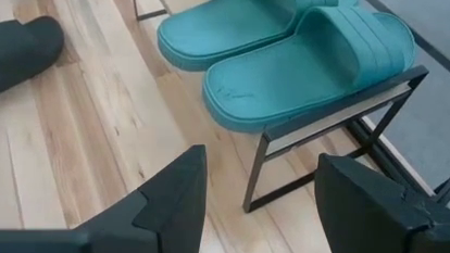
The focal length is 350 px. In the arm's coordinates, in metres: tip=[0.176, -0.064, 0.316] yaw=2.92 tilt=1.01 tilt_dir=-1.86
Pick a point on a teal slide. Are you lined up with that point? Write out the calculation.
Teal slide: at (246, 19)
Where the gripper would land if lowered straight down: below the image
Offset right in the image ≈ 0.028 m
Offset up in the image ≈ 0.268 m
Image right, in the arm's axes = (cos(yaw), sin(yaw)) = (cos(2.92), sin(2.92)) = (-0.976, 0.220)
Image up, in the arm's axes = (-sin(yaw), cos(yaw)) = (-0.220, -0.976)
Move = offset right × image right + offset up × image up = 0.028 × (-0.976, 0.220) + 0.268 × (-0.220, -0.976) = (-0.086, -0.255) m
Target = tip + move = (0.176, -0.064) + (-0.086, -0.255) = (0.090, -0.319) m
Distance to move = √((-0.086)² + (-0.255)²) = 0.269 m
Lined up (within 0.02 m)? 0.269 ≥ 0.02, so no
